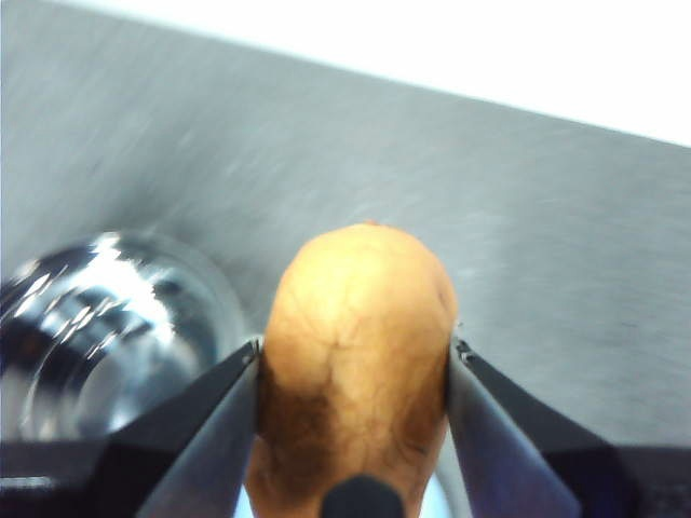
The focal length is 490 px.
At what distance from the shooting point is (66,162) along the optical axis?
0.64 m

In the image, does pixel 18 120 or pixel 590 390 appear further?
pixel 18 120

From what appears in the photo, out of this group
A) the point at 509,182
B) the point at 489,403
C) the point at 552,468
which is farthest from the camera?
the point at 509,182

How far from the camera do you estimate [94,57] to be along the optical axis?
2.394 feet

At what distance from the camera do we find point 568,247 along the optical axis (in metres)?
0.59

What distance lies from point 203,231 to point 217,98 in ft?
0.71

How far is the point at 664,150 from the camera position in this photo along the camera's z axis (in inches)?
25.72

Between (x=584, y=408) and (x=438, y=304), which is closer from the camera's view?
(x=438, y=304)

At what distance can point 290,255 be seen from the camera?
0.58 m

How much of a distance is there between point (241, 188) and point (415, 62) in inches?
12.11

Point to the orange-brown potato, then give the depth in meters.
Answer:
[356, 324], 0.107 meters

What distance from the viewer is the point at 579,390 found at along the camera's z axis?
0.51 meters

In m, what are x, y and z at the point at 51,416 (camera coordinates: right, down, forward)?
(-0.283, 0.148, 0.456)

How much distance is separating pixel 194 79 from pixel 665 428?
730mm

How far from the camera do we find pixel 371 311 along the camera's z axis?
0.355 ft

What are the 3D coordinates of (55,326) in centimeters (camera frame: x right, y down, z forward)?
(-27.5, 6.4, 45.1)

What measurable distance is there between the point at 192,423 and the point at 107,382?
47.5 centimetres

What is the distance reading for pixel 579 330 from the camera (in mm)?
539
